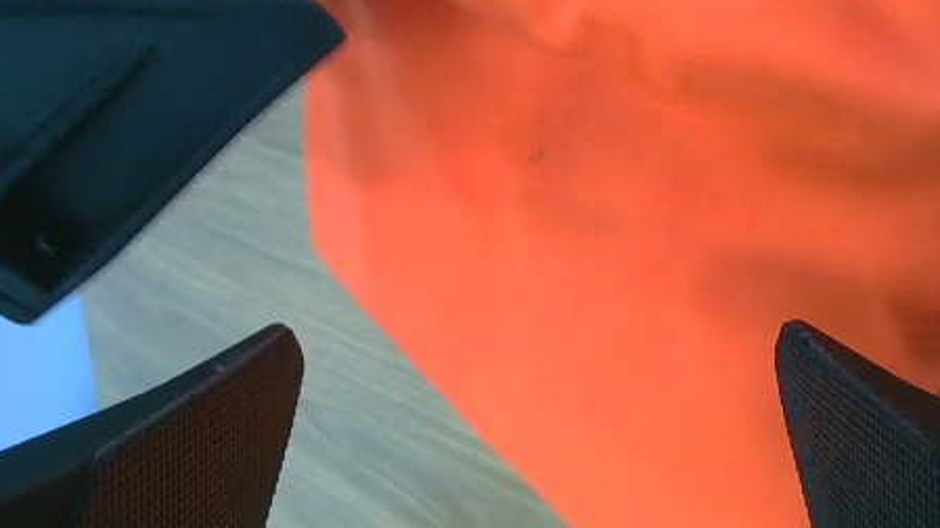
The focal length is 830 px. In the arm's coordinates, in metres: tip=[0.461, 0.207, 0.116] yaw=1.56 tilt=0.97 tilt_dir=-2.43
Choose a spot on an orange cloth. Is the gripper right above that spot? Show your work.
Orange cloth: at (618, 227)
Going straight down, the gripper lands at: (740, 268)
Gap right in the image ~ -0.040 m
Gap up in the image ~ 0.005 m
Image right, in the arm's axes = (cos(yaw), sin(yaw)) = (cos(1.56), sin(1.56)) = (0.011, 1.000)
Image up, in the arm's axes = (-sin(yaw), cos(yaw)) = (-1.000, 0.011)
Move = gap right * image right + gap up * image up = -0.040 * (0.011, 1.000) + 0.005 * (-1.000, 0.011) = (-0.005, -0.040) m
New position = tip + move = (0.461, 0.207) + (-0.005, -0.040) = (0.456, 0.167) m
Length of the move = sqrt((-0.005)**2 + (-0.040)**2) = 0.040 m
Lined up (within 0.02 m)? 0.040 >= 0.02, so no
